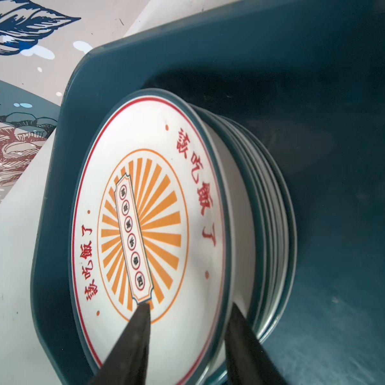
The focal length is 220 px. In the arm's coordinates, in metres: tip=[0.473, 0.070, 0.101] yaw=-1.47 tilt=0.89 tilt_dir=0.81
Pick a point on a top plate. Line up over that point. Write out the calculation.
Top plate: pixel (146, 217)
Going straight down, the gripper lands at: (194, 307)
Offset right in the image ≈ -0.048 m
Offset up in the image ≈ 0.041 m
Image right, in the arm's axes = (cos(yaw), sin(yaw)) = (cos(-1.47), sin(-1.47)) = (0.101, -0.995)
Image up, in the arm's axes = (-sin(yaw), cos(yaw)) = (0.995, 0.101)
Move = offset right × image right + offset up × image up = -0.048 × (0.101, -0.995) + 0.041 × (0.995, 0.101) = (0.036, 0.052) m
Goal = tip + move = (0.473, 0.070) + (0.036, 0.052) = (0.509, 0.122) m
Length of the move = √(0.036² + 0.052²) = 0.063 m
Lined up before the move (within 0.02 m)? 0.063 ≥ 0.02, so no
